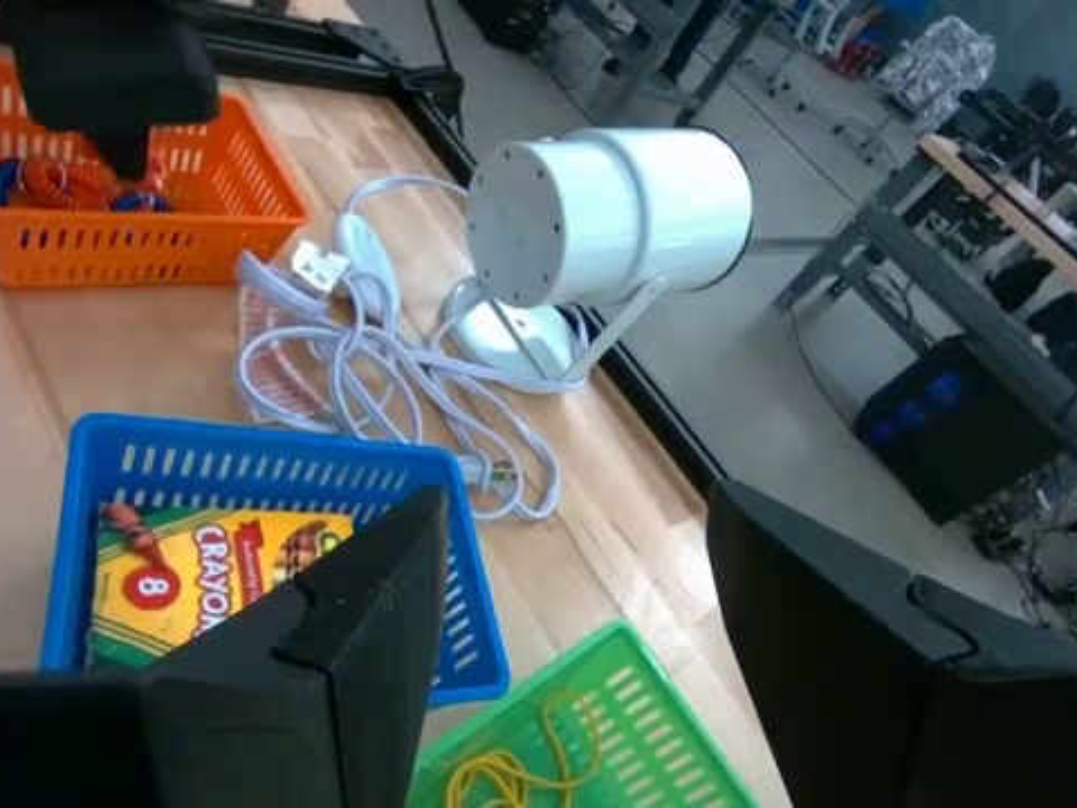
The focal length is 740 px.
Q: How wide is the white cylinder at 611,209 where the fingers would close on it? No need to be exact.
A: I'd estimate 9 cm.
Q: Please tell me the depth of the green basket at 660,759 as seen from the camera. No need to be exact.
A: Maybe 32 cm.
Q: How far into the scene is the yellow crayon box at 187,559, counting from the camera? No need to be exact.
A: I'd estimate 26 cm.
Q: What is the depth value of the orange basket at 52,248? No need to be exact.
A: 33 cm or so.
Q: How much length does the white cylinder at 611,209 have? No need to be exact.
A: close to 17 cm
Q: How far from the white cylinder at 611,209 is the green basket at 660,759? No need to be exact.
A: 27 cm or so.
